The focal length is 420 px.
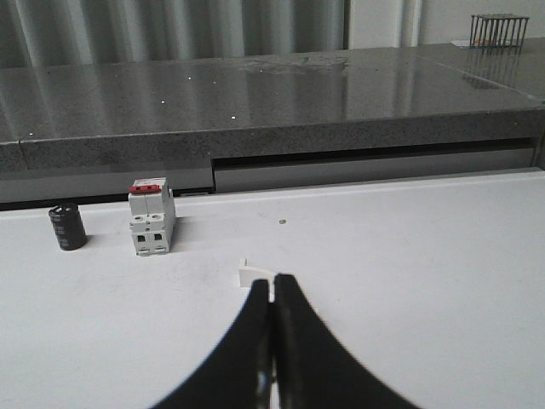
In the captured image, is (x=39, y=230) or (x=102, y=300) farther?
(x=39, y=230)

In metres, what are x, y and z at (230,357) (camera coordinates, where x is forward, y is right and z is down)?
(0.075, -0.007, 0.029)

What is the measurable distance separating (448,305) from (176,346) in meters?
0.237

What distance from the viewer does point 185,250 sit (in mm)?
470

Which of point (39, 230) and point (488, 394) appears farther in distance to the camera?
point (39, 230)

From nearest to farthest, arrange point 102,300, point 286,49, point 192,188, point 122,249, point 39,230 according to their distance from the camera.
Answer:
point 102,300, point 122,249, point 39,230, point 192,188, point 286,49

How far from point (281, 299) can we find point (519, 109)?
577 mm

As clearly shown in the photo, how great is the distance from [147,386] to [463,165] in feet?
1.656

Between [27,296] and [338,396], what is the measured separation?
1.415ft

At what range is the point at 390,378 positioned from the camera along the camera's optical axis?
0.308 m

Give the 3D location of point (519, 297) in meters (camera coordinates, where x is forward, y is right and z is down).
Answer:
(0.378, 0.224, 0.092)

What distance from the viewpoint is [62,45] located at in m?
1.018

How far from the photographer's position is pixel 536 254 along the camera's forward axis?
17.10 inches

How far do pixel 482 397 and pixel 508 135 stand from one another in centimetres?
39.5

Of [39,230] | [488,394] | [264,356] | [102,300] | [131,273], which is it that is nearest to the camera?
[264,356]

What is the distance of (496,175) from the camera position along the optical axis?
60.2 centimetres

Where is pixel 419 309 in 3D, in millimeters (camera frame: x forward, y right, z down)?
(369, 131, 101)

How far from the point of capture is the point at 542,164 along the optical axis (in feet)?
1.976

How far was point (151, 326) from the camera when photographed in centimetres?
36.7

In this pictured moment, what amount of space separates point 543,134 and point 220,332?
1.681 ft

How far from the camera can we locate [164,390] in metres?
0.308

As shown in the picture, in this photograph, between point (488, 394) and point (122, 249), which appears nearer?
point (488, 394)

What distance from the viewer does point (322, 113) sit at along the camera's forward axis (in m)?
0.581
